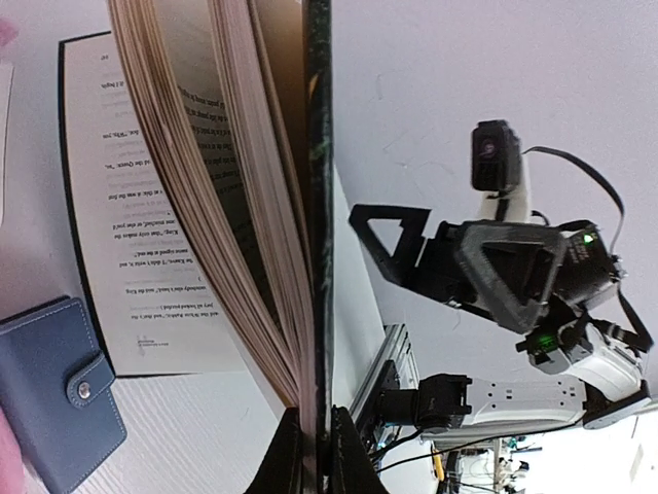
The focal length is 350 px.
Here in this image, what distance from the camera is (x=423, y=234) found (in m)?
0.277

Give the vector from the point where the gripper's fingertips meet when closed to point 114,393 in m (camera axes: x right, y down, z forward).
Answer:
(-0.143, 0.054, 0.105)

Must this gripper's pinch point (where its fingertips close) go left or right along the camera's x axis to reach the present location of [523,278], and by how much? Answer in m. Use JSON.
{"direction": "right", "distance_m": 0.115}

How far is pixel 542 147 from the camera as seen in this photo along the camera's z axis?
470 millimetres

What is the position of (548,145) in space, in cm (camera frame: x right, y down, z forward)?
(36.4, -15.1, 46.4)

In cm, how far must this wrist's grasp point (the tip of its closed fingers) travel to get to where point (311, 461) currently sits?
2.1

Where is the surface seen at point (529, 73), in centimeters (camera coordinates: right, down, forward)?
(33.1, -26.3, 44.1)

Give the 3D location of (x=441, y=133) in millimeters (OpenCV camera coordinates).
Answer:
(200, -177, 536)

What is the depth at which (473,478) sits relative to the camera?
2503 millimetres

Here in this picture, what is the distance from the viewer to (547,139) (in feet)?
1.518

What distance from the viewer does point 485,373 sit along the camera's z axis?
64.0 centimetres

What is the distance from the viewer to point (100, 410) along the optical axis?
0.574 feet

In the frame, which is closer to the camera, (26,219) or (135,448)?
(26,219)

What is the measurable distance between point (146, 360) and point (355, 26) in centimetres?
58.6

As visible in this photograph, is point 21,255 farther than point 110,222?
No

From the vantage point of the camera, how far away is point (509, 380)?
2.038ft

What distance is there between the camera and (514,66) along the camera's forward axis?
0.448 metres

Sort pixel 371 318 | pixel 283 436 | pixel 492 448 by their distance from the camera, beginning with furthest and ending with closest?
pixel 492 448 > pixel 371 318 > pixel 283 436

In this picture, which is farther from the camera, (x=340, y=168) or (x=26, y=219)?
(x=340, y=168)

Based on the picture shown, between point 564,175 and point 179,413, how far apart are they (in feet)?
1.990

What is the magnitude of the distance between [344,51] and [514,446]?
3.099m

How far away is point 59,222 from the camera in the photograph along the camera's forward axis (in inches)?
7.46

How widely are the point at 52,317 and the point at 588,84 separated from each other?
69.2cm

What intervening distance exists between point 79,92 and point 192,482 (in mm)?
324

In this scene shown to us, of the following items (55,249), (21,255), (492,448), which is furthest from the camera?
(492,448)

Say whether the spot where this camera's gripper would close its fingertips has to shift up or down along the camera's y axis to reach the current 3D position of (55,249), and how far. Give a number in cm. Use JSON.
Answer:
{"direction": "up", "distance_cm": 4.6}

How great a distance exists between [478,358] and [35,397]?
2.334 feet
